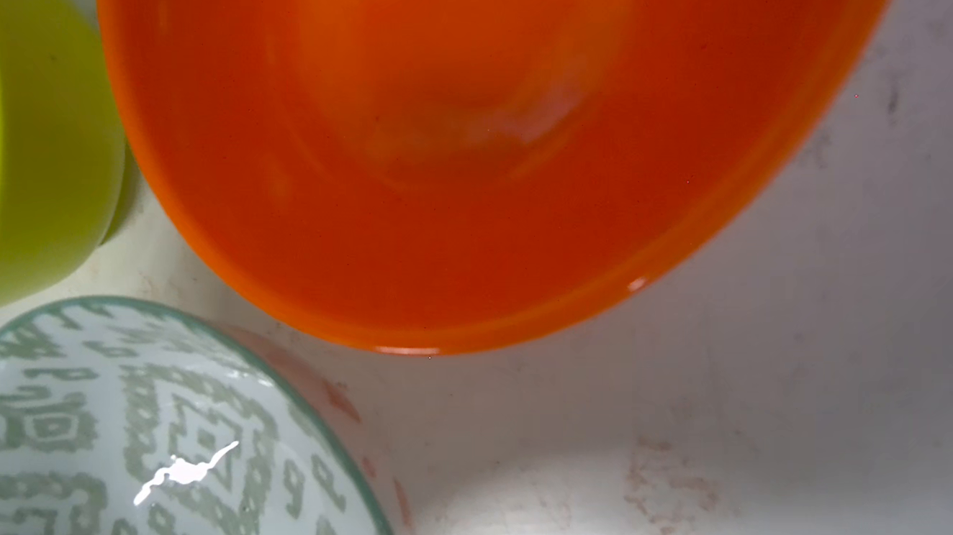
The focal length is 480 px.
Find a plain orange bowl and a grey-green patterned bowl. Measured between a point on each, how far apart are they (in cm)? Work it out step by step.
Plain orange bowl: pixel (461, 98), depth ≈ 10.8 cm
Grey-green patterned bowl: pixel (154, 524), depth ≈ 13.5 cm
Difference across the image ≈ 12.9 cm
Depth difference = 13.5 - 10.8 = 2.7 cm
Total distance = √(difference across the image² + depth difference²) = √(12.9² + 2.7²) = 13.2 cm
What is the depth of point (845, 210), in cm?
9.6
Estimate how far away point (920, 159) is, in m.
0.091
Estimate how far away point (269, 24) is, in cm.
10.1
